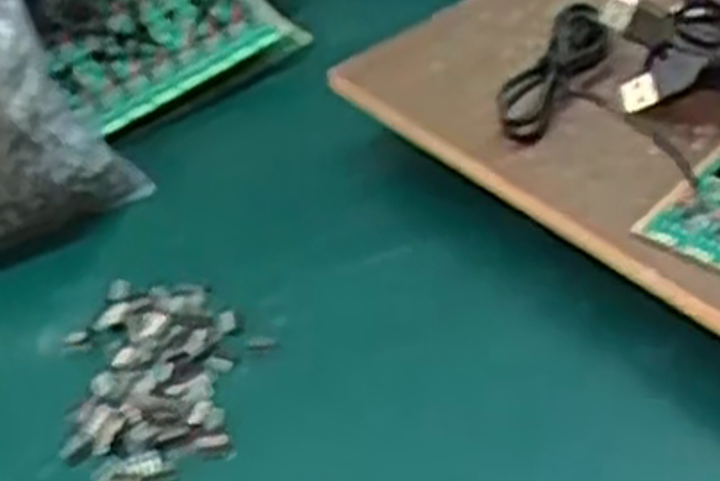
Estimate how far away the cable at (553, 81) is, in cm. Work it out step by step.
Endpoints: (599, 13), (504, 136)
Physical span ≈ 5.8 cm
Apparent span = √((599 − 504)² + (136 − 13)²) = 155 px
Focal length ≈ 1240 px
Distance = focal length × physical span ÷ apparent span = 1240 × 5.8 ÷ 155 = 46.4 cm
